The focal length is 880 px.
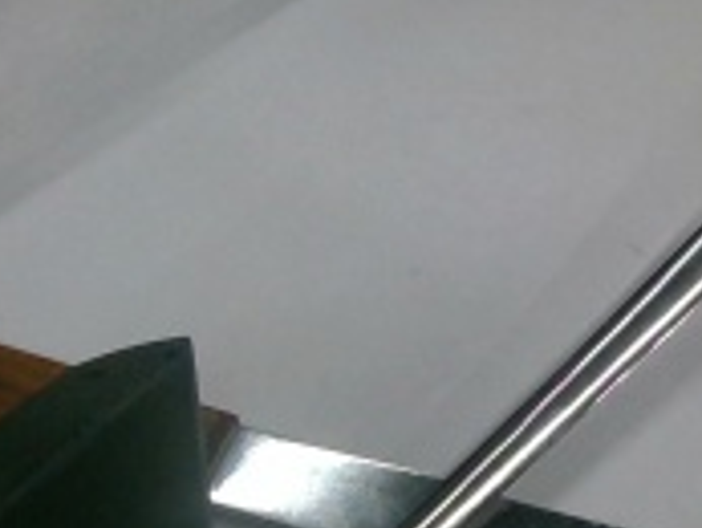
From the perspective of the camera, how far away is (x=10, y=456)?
69 millimetres

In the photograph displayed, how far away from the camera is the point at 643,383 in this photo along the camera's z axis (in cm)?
14.2

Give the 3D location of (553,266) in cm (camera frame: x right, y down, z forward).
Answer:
(3.7, 0.0, 15.9)

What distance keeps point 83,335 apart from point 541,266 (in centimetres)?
7.8

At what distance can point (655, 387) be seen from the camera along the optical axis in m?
0.141

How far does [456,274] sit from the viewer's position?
15.8cm

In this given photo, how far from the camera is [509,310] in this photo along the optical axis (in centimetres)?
15.3

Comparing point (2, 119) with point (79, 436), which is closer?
point (79, 436)

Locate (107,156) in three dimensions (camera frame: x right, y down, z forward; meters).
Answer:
(-0.044, -0.020, 0.178)

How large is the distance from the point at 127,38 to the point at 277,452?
10.7 centimetres

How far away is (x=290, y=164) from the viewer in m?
0.177

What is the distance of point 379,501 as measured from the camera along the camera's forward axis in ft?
0.419

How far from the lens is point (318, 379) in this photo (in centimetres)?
14.5

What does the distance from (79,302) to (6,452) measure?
8.9cm

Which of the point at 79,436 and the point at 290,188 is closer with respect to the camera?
the point at 79,436

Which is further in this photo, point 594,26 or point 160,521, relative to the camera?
point 594,26

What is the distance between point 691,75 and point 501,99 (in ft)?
0.155

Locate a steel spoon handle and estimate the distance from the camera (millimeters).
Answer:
(570, 391), 140 millimeters
